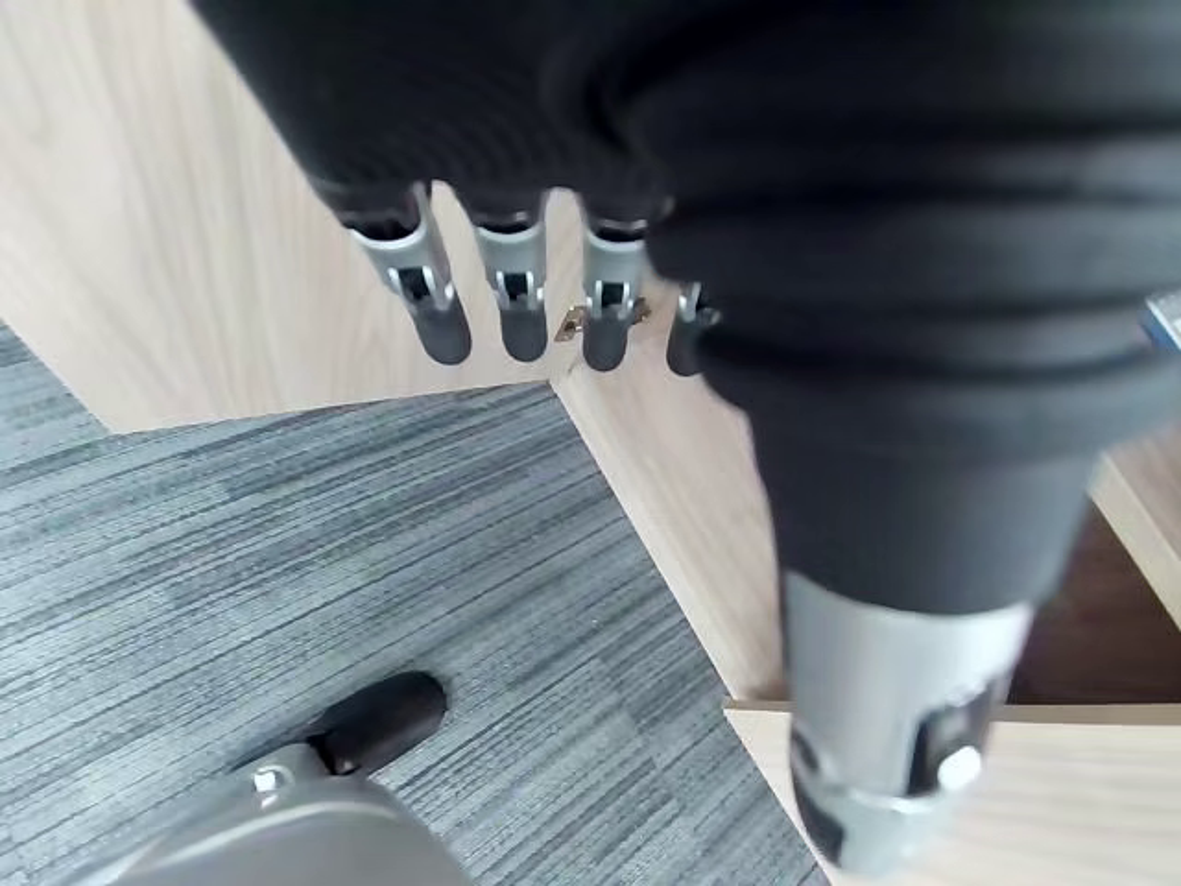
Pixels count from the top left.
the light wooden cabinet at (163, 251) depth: 29 cm.
